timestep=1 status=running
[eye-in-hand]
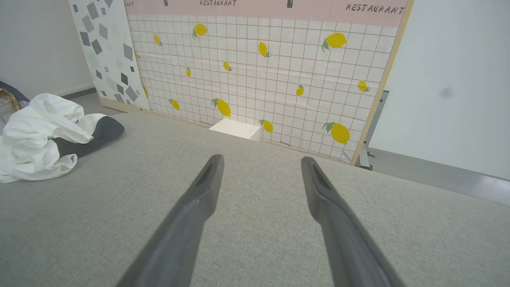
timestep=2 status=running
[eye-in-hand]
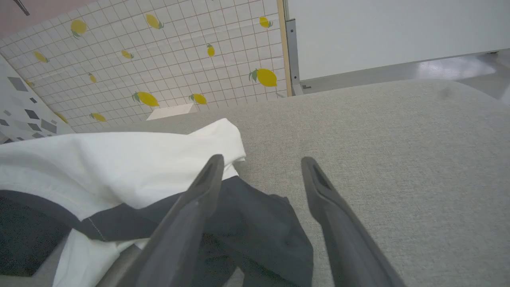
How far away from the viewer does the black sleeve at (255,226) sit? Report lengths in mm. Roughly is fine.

159

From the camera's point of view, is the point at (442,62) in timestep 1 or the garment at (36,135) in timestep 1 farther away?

point at (442,62) in timestep 1

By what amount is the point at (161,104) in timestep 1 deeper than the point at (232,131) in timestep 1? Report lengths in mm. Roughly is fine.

272

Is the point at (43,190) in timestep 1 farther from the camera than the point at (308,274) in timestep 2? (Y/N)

Y

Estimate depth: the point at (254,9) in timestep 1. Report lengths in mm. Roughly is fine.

715

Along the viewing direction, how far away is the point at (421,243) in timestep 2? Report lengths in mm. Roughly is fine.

162

